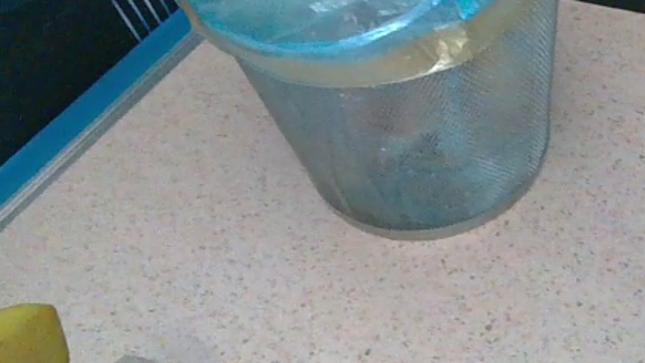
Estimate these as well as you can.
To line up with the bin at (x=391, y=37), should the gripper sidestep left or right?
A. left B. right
B
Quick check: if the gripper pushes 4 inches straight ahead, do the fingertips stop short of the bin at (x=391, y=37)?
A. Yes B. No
A
